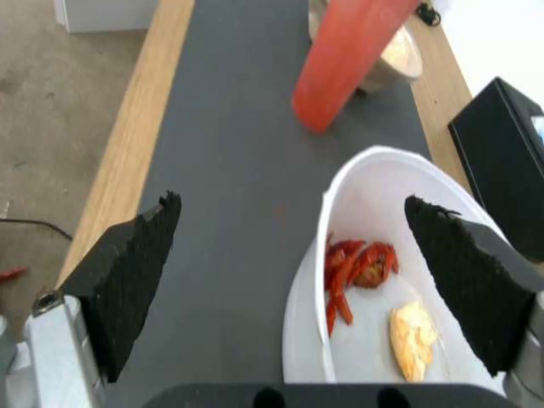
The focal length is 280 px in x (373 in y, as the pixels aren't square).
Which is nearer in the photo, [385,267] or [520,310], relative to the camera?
[520,310]

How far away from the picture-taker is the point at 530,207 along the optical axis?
0.386 meters

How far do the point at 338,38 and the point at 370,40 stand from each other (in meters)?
0.030

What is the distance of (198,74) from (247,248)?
165mm

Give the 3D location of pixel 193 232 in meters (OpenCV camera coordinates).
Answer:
(-0.068, 0.019, 0.236)

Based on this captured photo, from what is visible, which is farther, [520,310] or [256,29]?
[256,29]

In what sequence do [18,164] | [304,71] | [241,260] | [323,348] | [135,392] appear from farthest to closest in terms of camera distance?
1. [18,164]
2. [304,71]
3. [241,260]
4. [135,392]
5. [323,348]

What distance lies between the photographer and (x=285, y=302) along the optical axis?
0.245 metres

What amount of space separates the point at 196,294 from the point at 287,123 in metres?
0.196

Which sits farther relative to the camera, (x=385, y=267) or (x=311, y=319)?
(x=385, y=267)

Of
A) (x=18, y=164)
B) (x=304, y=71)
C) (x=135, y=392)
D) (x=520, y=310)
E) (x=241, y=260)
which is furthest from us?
(x=18, y=164)

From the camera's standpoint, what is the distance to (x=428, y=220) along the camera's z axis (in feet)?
0.359

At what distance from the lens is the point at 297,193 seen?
30.4 centimetres

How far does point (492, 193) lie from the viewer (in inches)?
17.07

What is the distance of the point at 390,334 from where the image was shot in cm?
27.3

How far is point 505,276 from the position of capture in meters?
0.076

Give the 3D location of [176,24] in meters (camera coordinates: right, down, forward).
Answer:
(-0.115, -0.160, 0.326)

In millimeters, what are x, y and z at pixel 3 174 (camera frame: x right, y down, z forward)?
(-811, -66, 818)

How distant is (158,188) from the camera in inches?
9.38

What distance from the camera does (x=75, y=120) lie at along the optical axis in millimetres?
966

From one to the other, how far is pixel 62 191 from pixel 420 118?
1007 millimetres

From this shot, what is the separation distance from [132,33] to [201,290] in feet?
4.303

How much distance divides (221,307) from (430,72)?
24.32 inches
